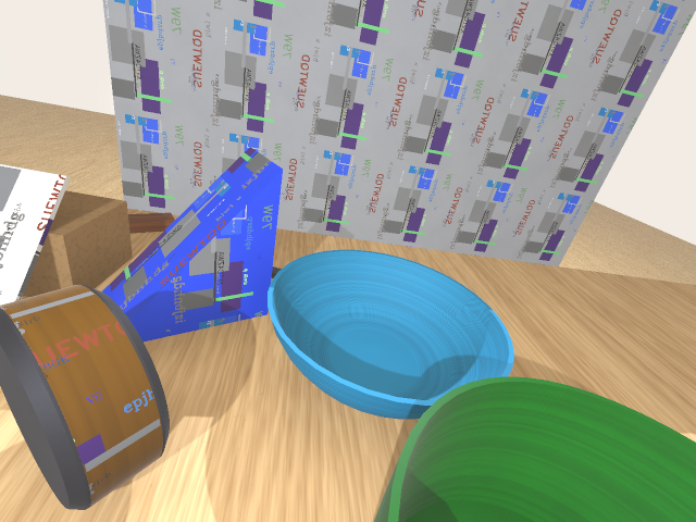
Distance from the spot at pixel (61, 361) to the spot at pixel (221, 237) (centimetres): 12
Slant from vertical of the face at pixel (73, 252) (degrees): 0
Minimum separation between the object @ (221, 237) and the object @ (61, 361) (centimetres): 4
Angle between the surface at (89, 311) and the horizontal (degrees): 10
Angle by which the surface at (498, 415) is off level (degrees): 89
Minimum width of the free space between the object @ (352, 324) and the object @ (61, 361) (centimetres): 6
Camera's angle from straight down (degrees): 64
